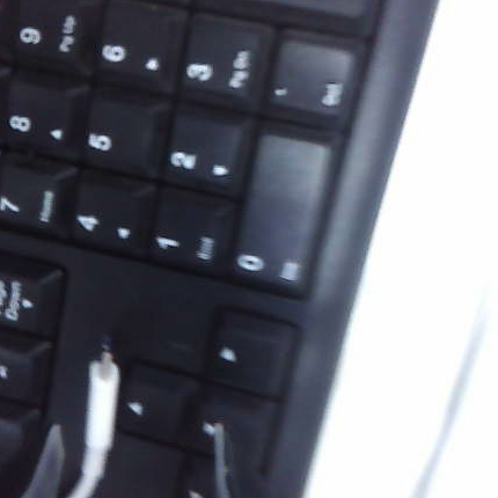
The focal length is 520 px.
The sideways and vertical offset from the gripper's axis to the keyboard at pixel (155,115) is 0 in to the right and 2 in up.
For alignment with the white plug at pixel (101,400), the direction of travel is left.
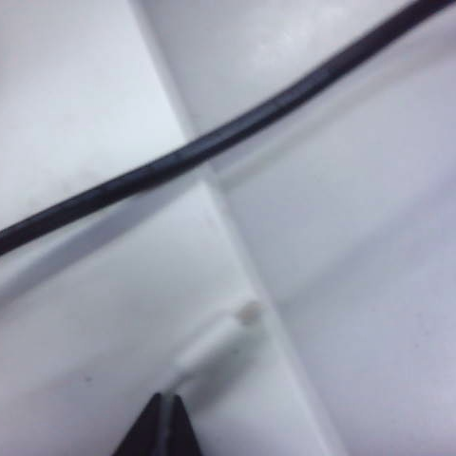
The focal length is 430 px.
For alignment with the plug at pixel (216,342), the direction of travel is right.
